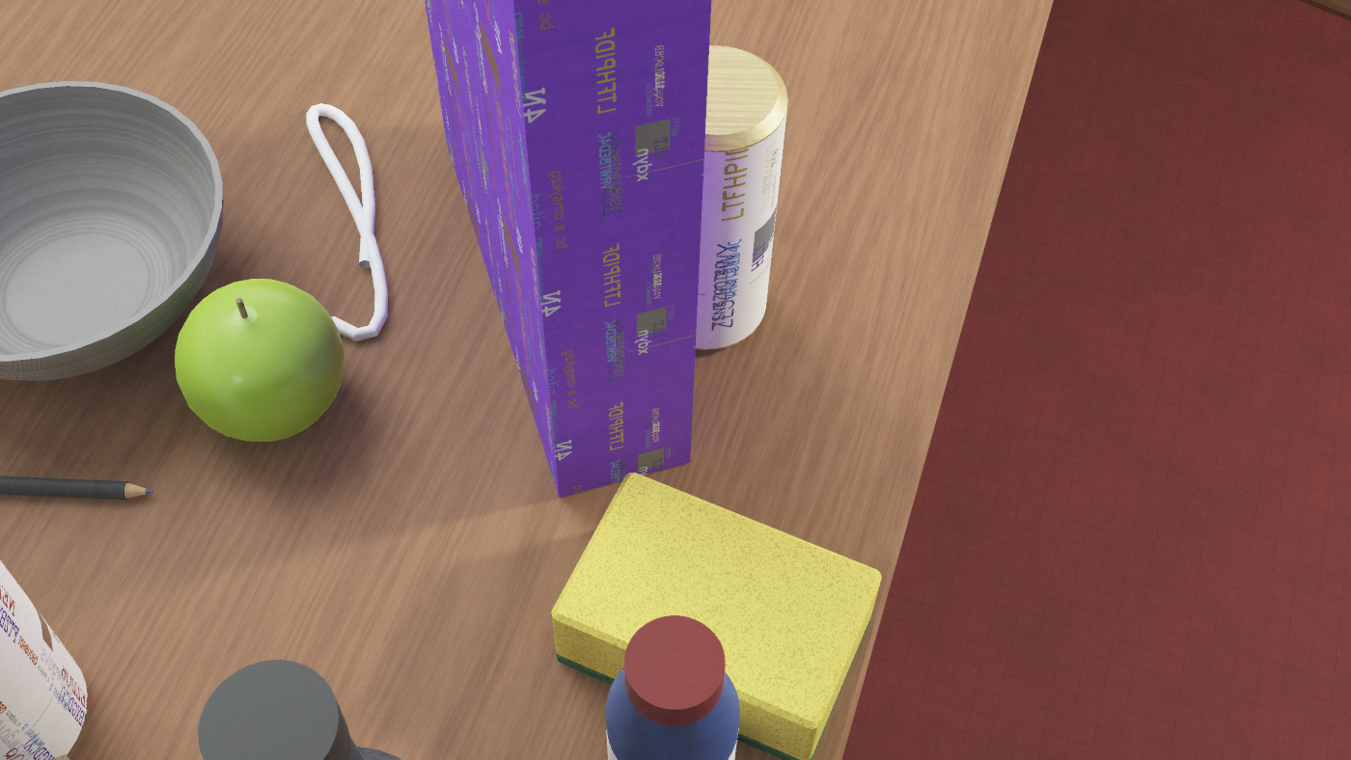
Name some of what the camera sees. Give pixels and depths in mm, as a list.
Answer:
- sponge (731,585): 571 mm

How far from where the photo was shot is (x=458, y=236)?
71.0cm

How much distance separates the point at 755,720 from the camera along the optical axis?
559 millimetres

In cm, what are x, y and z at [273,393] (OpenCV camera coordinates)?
(-15.5, 0.5, 60.7)

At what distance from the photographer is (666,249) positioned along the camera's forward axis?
20.61 inches

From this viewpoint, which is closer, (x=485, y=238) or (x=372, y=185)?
(x=485, y=238)

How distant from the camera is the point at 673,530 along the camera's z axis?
583 millimetres

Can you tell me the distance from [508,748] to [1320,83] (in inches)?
57.57

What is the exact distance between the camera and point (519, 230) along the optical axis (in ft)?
1.755

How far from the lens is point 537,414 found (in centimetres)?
63.5

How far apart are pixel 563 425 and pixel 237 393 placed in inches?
4.99

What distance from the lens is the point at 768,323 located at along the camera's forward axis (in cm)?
68.6

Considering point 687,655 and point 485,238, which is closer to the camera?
point 687,655

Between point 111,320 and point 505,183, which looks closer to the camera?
point 505,183

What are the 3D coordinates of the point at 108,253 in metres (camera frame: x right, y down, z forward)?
(-0.250, -0.056, 0.697)

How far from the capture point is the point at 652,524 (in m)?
0.584

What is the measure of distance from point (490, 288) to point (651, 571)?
0.587ft

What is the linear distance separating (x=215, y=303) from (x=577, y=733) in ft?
0.715
